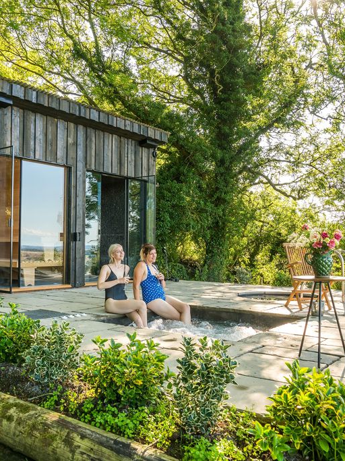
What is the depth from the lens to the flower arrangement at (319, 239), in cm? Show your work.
Opposite edges: (301, 230), (340, 230)
Real size parallel to the image plane ≈ 28.4 cm
Size in the image = 340 − 301 = 39 px
Focal length ≈ 420 px
Depth = focal length × real size / size in the image = 420 × 28.4 / 39 = 305.8 cm
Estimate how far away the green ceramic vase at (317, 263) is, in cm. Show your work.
Opposite edges: (305, 259), (333, 259)
Real size parallel to the image plane ≈ 19.9 cm
Size in the image = 333 − 305 = 28 px
Depth = focal length × real size / size in the image = 420 × 19.9 / 28 = 298.5 cm
